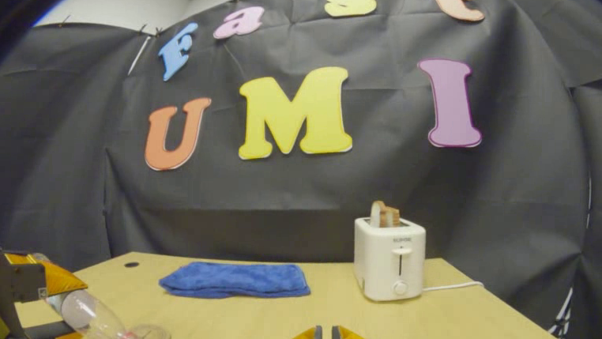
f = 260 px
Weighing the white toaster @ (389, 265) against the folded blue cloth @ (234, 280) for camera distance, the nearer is the white toaster.
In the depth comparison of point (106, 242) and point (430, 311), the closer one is point (430, 311).
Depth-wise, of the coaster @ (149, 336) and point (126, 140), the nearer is the coaster @ (149, 336).
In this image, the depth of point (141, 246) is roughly 884 mm.
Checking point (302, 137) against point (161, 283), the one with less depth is point (161, 283).
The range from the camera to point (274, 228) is 741 mm.
